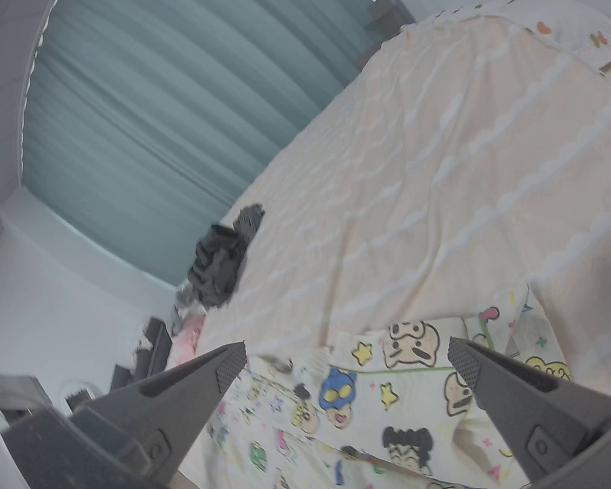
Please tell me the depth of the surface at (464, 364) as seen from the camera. approx. 7 cm
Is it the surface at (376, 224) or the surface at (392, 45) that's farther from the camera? the surface at (392, 45)
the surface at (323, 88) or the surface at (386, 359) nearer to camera the surface at (386, 359)
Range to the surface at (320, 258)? approx. 37 cm
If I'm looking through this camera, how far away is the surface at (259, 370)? approx. 33 cm
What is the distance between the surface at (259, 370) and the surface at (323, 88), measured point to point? approx. 150 cm
